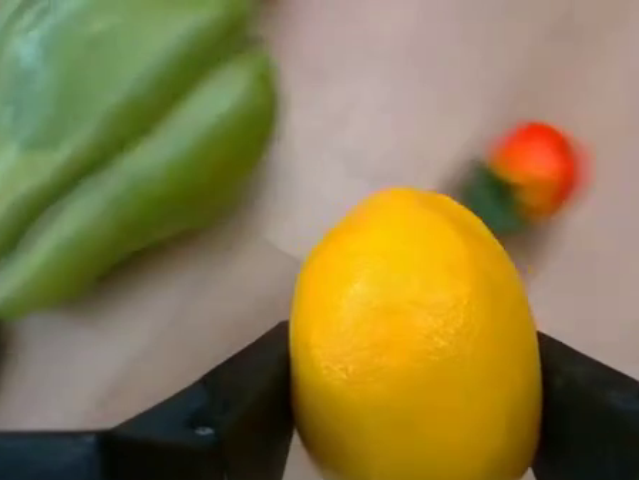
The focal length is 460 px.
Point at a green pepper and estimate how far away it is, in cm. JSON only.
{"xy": [104, 128], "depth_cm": 9.4}
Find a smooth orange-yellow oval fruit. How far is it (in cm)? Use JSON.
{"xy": [417, 382], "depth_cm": 7.4}
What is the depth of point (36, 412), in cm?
12.7
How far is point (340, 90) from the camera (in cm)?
16.5
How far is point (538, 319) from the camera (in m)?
0.164
